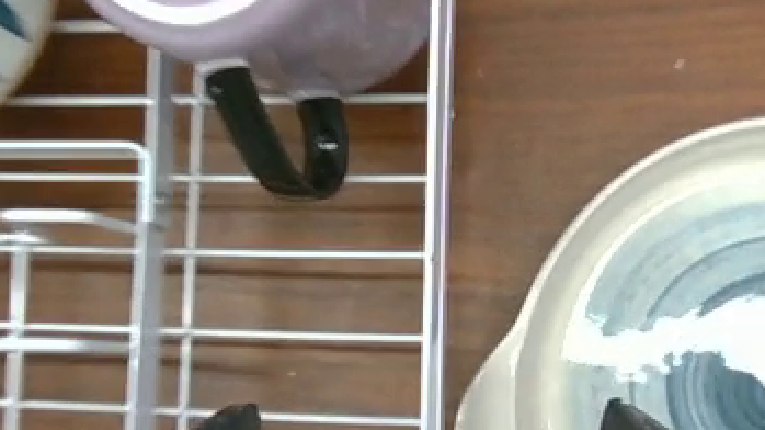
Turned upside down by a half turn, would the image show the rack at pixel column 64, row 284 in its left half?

No

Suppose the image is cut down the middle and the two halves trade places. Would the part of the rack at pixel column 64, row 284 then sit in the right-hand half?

Yes

